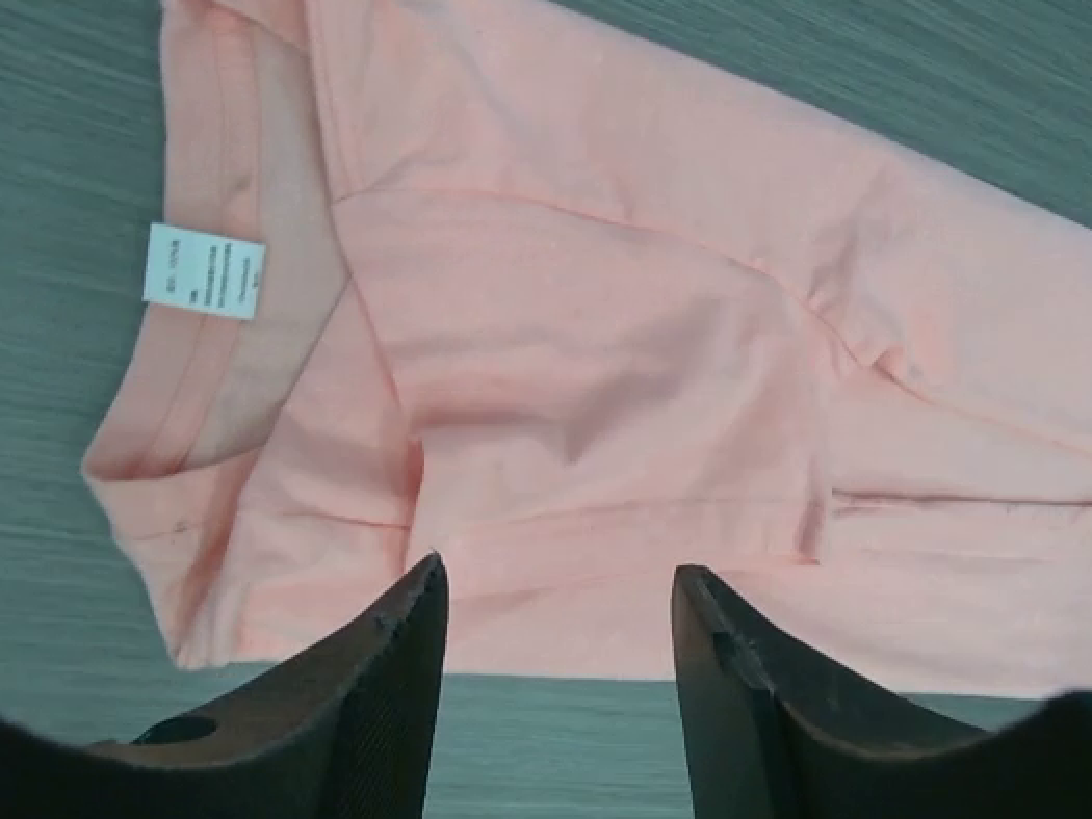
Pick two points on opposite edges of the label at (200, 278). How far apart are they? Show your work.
Real span ≈ 2.5 cm
Edges: (195, 309), (210, 233)
Span in pixels = √((210 - 195)² + (309 - 233)²) = 77 px
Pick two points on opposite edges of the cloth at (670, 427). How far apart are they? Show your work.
Real span ≈ 25.3 cm
Edges: (662, 676), (684, 57)
Span in pixels = √((684 - 662)² + (676 - 57)²) = 619 px
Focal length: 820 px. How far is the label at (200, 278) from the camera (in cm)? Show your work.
Depth = focal length · real span / span in pixels = 820 · 2.5 / 77 = 26.6 cm
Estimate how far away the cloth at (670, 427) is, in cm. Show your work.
Depth = focal length · real span / span in pixels = 820 · 25.3 / 619 = 33.5 cm
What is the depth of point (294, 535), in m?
0.294
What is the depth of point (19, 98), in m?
0.245
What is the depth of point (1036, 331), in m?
0.396
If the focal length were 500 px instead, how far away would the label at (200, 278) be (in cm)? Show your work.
Depth = focal length · real span / span in pixels = 500 · 2.5 / 77 = 16.2 cm
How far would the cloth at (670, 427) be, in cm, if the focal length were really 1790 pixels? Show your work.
Depth = focal length · real span / span in pixels = 1790 · 25.3 / 619 = 73.2 cm
